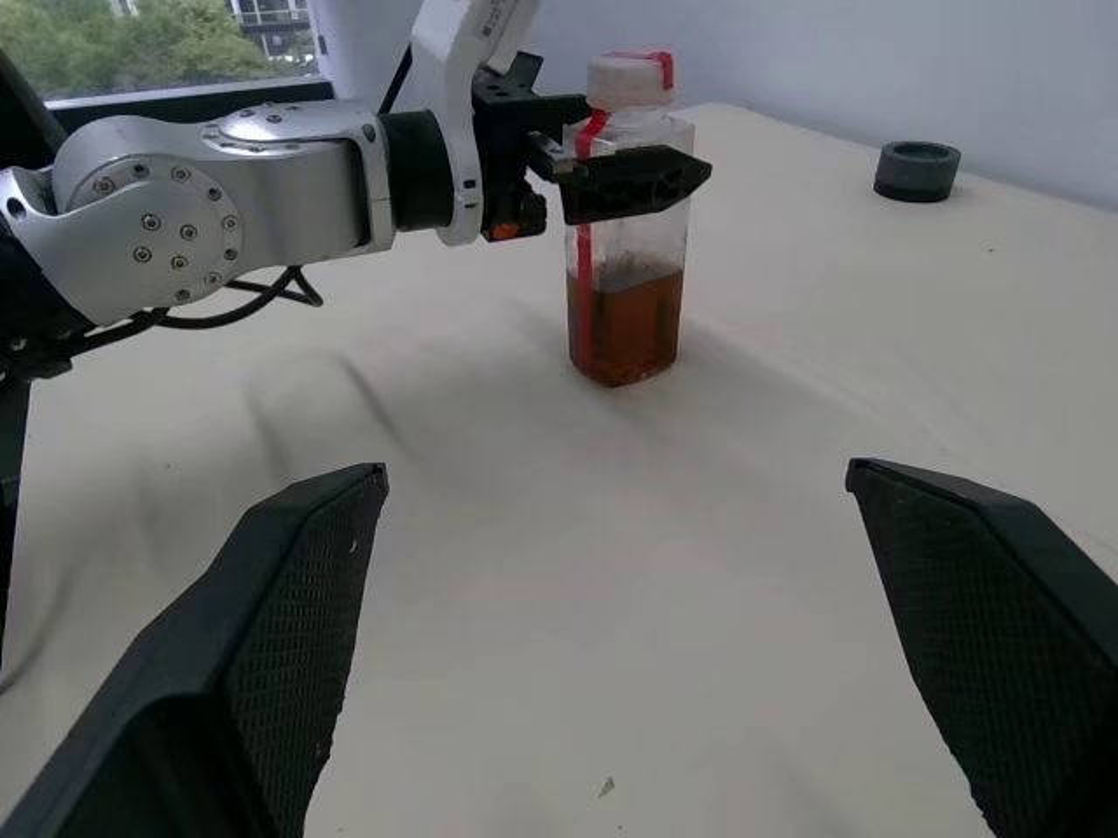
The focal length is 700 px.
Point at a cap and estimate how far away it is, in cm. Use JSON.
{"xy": [626, 79], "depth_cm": 29.3}
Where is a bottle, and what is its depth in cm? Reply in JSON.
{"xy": [622, 262], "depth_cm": 34.6}
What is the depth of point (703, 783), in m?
0.21
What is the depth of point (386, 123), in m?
0.29
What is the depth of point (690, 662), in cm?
25.0
